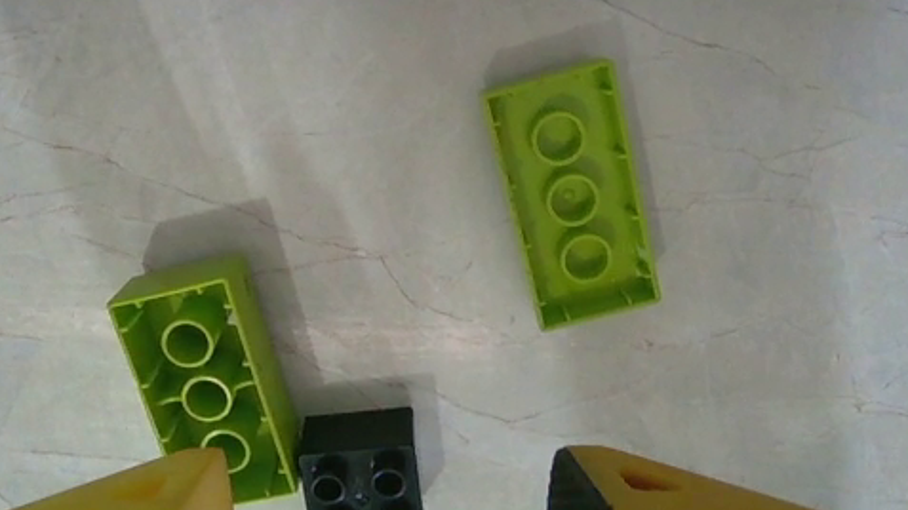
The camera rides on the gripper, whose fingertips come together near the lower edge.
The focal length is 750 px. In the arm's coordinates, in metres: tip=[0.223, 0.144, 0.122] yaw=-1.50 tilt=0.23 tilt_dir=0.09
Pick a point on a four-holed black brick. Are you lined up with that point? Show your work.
Four-holed black brick: pixel (356, 455)
Going straight down, the gripper lands at: (390, 241)
Gap right in the image ≈ -0.010 m
Gap up in the image ≈ -0.054 m
Image right, in the arm's axes = (cos(yaw), sin(yaw)) = (cos(-1.50), sin(-1.50)) = (0.071, -0.997)
Image up, in the arm's axes = (-sin(yaw), cos(yaw)) = (0.997, 0.071)
Move = gap right × image right + gap up × image up = -0.010 × (0.071, -0.997) + (-0.054) × (0.997, 0.071) = (-0.055, 0.006) m
Target = tip + move = (0.223, 0.144) + (-0.055, 0.006) = (0.168, 0.150) m
Length of the move = √((-0.055)² + 0.006²) = 0.055 m
Lined up (within 0.02 m)? 0.055 ≥ 0.02, so no
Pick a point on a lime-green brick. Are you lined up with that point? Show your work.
Lime-green brick: pixel (187, 322)
Going straight down, the gripper lands at: (390, 241)
Gap right in the image ≈ -0.051 m
Gap up in the image ≈ -0.014 m
Image right, in the arm's axes = (cos(yaw), sin(yaw)) = (cos(-1.50), sin(-1.50)) = (0.071, -0.997)
Image up, in the arm's axes = (-sin(yaw), cos(yaw)) = (0.997, 0.071)
Move = gap right × image right + gap up × image up = -0.051 × (0.071, -0.997) + (-0.014) × (0.997, 0.071) = (-0.018, 0.050) m
Target = tip + move = (0.223, 0.144) + (-0.018, 0.050) = (0.205, 0.194) m
Length of the move = √((-0.018)² + 0.050²) = 0.053 m
Lined up (within 0.02 m)? 0.053 ≥ 0.02, so no
